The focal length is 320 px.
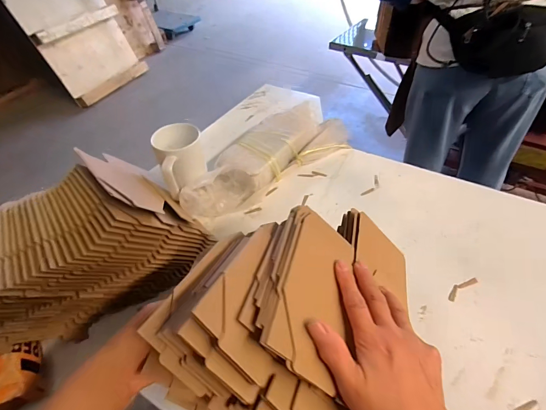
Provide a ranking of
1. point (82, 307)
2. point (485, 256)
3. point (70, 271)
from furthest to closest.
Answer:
point (485, 256), point (82, 307), point (70, 271)

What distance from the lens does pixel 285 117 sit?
2.332ft

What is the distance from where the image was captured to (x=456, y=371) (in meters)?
0.41

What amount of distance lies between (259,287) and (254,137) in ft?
1.46

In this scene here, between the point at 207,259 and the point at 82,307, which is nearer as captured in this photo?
the point at 207,259

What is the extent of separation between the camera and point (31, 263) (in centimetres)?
37.3

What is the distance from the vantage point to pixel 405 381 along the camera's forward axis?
264mm

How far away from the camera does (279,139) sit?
669mm

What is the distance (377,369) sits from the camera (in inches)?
10.59

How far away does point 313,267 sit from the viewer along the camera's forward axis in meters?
0.32

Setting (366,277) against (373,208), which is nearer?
(366,277)

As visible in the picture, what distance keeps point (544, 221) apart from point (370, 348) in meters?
0.50

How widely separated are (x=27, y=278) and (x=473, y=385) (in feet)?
1.78

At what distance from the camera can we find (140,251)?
439 millimetres

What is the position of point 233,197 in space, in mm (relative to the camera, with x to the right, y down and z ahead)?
(-79, -16, 650)

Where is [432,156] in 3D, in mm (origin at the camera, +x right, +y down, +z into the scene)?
(548, -166, 1081)

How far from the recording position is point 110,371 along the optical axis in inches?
11.89

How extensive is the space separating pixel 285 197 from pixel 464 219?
1.099 feet

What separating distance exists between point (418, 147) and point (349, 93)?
1.60m

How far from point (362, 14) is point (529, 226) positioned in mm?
2333

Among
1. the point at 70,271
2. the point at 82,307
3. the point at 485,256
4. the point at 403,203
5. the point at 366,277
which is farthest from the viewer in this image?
the point at 403,203

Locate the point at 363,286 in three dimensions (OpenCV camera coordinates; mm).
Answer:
(96, 86, 338)

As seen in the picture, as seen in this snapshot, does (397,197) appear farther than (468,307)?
Yes
